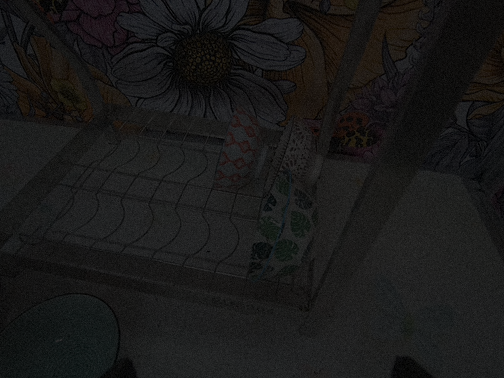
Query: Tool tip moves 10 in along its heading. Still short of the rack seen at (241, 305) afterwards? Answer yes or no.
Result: No
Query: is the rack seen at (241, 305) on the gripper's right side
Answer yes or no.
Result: No
